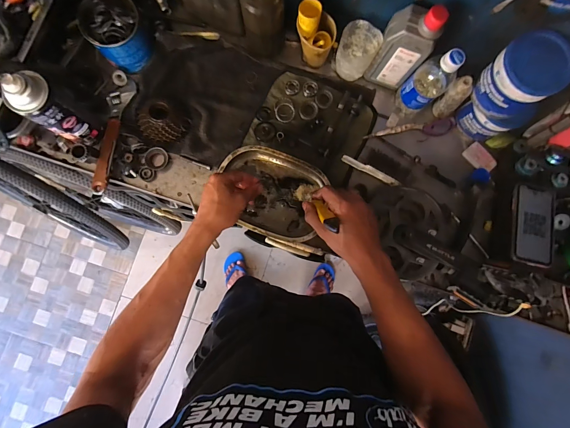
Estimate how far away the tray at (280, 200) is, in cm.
56.0
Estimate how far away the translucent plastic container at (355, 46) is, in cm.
56.6
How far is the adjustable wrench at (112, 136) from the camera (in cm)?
55.9
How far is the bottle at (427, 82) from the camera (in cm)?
53.9
